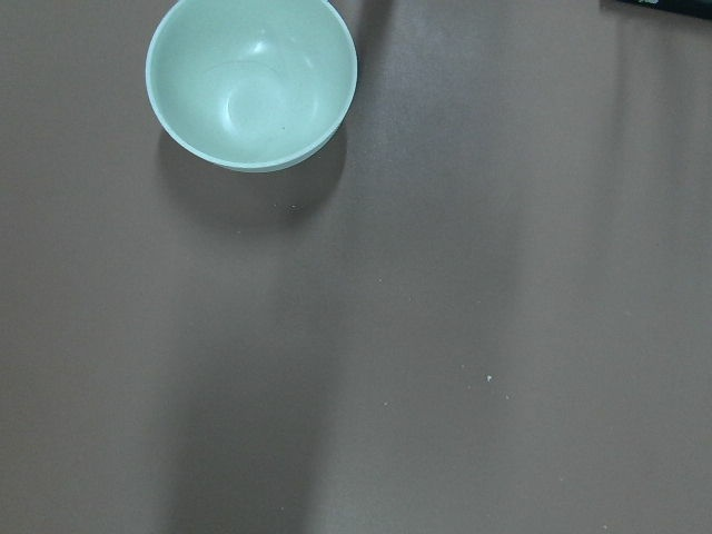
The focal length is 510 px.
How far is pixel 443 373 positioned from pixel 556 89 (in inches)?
9.08

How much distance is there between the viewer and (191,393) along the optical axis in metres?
0.35

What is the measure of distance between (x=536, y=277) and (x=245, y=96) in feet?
0.82

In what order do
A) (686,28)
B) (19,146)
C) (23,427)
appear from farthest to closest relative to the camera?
(686,28) → (19,146) → (23,427)

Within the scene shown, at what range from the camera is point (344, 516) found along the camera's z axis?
33.6cm

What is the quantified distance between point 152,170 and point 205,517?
24.2cm

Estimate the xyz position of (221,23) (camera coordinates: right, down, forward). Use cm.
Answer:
(-9.5, -17.0, 36.1)

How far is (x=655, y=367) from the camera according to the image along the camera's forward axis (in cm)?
35.7

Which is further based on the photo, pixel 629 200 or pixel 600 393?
pixel 629 200

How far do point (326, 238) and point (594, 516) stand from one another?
0.26 metres

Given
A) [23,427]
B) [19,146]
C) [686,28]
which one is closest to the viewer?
[23,427]

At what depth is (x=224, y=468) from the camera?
340 mm

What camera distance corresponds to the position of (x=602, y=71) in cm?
39.4

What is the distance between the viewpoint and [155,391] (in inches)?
13.66

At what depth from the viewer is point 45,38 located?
38.9 centimetres

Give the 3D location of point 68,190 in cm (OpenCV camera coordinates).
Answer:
(-20.8, -5.4, 36.9)

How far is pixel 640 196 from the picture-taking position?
37.8cm

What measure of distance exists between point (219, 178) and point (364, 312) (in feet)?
0.47

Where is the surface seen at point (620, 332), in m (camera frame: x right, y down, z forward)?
(0.184, 0.047, 0.361)

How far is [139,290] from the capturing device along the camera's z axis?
0.36 m

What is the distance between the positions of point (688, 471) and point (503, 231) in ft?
0.67

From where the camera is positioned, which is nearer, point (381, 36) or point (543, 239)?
point (543, 239)
